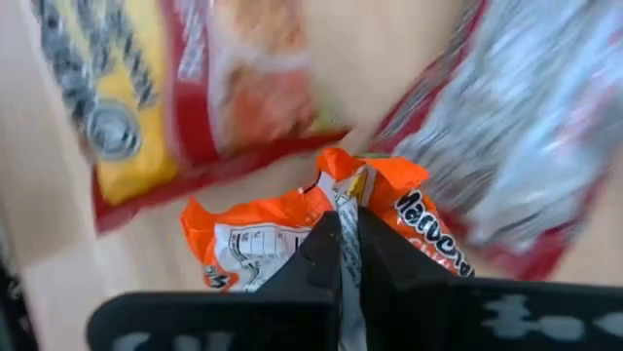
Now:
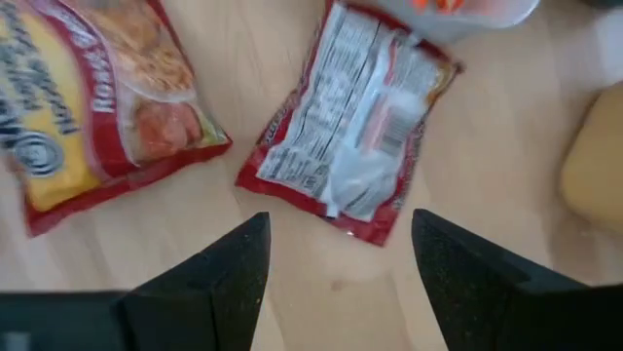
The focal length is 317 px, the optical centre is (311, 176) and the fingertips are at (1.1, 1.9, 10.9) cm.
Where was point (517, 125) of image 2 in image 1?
out of view
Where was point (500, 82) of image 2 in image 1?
out of view
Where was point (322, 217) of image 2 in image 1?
[459, 242]
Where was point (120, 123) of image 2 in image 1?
[210, 93]
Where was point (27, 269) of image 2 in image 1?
[101, 272]
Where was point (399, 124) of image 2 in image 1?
[615, 114]
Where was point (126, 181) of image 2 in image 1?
[210, 172]
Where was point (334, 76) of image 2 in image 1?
[517, 37]
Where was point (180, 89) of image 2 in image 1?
[289, 49]
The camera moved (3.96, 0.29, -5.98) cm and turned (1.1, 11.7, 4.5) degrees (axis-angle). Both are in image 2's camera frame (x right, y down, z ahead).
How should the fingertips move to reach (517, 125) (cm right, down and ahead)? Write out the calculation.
In image 1: out of view, so can't triangulate
Depth by eye ≈ 26.7 cm
Right of the camera ≈ 17.6 cm
Down from the camera ≈ -4.4 cm
From the fingertips = (right, down, depth) - fingertips = (17.6, -4.4, 26.7) - (1.1, 1.9, 10.9) = (16.5, -6.3, 15.8) cm
Between the fingers? no
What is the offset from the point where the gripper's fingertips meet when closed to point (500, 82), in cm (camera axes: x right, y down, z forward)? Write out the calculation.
In image 1: out of view, so can't triangulate
Depth by eye ≈ 26.0 cm
Right of the camera ≈ 15.7 cm
Down from the camera ≈ -7.8 cm
From the fingertips = (right, down, depth) - fingertips = (15.7, -7.8, 26.0) - (1.1, 1.9, 10.9) = (14.6, -9.7, 15.1) cm
Between the fingers? no
